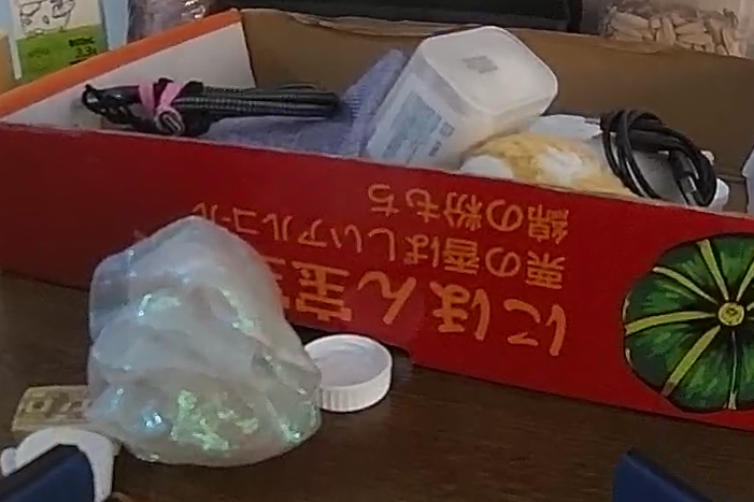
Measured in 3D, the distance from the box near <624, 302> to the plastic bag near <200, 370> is 11.8 centimeters.
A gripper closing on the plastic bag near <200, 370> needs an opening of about 5.6 centimeters.
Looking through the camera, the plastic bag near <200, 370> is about 19.1 centimeters away.
